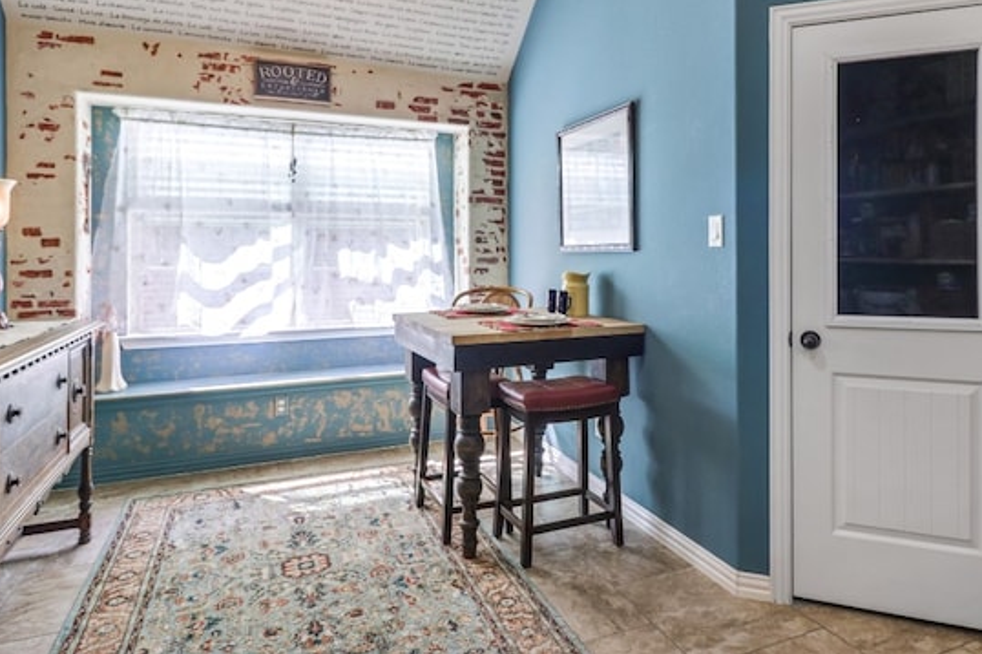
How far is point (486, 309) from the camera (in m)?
3.08
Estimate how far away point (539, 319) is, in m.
2.65
